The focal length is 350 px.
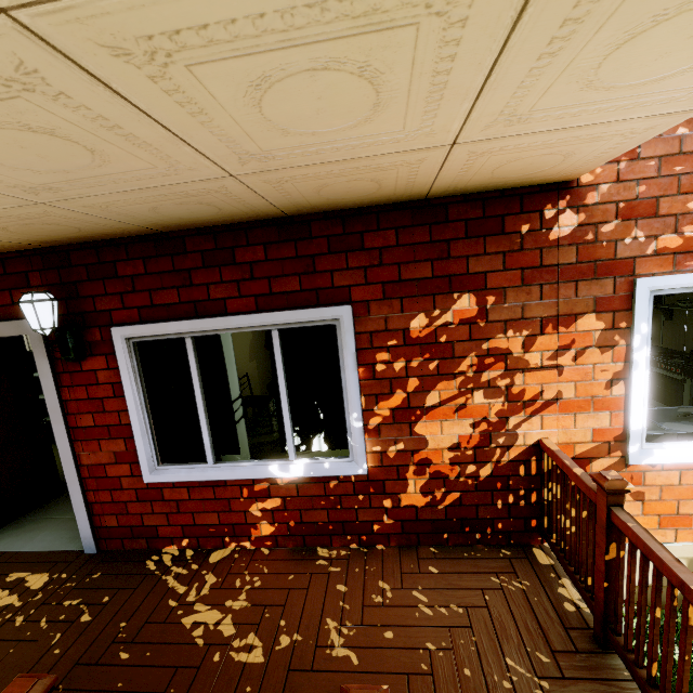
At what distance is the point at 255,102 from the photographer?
1018 millimetres

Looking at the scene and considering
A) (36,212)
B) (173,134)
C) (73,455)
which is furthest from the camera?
(73,455)

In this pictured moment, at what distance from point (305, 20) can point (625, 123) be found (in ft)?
4.87

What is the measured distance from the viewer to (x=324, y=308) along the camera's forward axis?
266cm

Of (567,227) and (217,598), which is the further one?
(217,598)

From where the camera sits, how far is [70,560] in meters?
3.22

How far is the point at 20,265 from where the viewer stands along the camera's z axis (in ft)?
9.45

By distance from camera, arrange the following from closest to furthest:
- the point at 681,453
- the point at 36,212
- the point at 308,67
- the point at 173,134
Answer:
1. the point at 308,67
2. the point at 173,134
3. the point at 36,212
4. the point at 681,453

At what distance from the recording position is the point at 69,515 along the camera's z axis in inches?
155

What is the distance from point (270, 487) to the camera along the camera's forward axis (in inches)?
119

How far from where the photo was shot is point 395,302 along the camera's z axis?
8.62 feet

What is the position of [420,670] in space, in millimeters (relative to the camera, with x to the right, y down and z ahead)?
(434, 1896, 2025)

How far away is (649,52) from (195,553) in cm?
412

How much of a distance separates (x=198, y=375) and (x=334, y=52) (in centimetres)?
260

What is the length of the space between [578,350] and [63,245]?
4105 millimetres

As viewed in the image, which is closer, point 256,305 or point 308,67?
point 308,67

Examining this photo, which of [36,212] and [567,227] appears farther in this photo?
[567,227]

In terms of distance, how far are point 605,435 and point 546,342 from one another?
0.87 m

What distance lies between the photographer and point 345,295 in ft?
8.71

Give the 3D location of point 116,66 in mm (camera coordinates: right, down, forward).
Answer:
(-538, -654, 810)

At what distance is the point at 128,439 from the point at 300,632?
6.90 feet

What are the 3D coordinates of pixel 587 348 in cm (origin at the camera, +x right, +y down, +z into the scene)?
(177, 1, 255)

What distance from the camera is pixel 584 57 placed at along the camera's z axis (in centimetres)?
96
